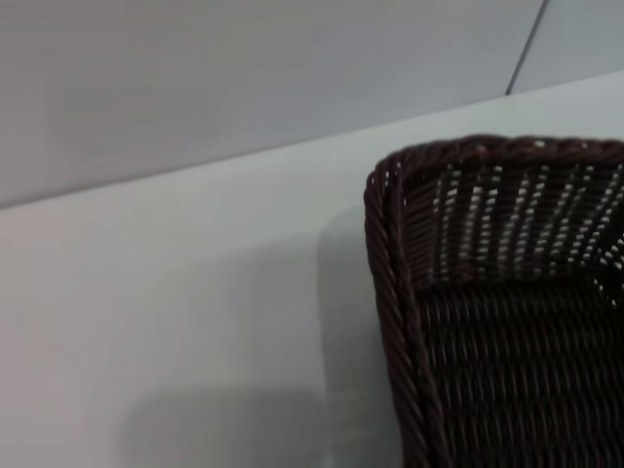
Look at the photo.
please estimate depth for the point at (61, 311)
Give it in cm. Just the number. Answer: 40.6
Tell me whether the point at (323, 276) is closer to the camera than the point at (504, 121). (yes/no) Answer: yes
From where this photo was taken, how far away is the point at (553, 62) (cm)? Just the number. Answer: 49.4
Estimate depth: the point at (190, 163). Give it in cm. Just the number. Answer: 46.9
How far from the camera would you say the point at (477, 277) is (cm)? Just the number. Answer: 42.3
The point at (190, 163) to the point at (477, 277), how far (cm)? Just the number. Answer: 23.4
What's the camera's distance to the point at (175, 399) (cm)? Just the number. Answer: 37.3
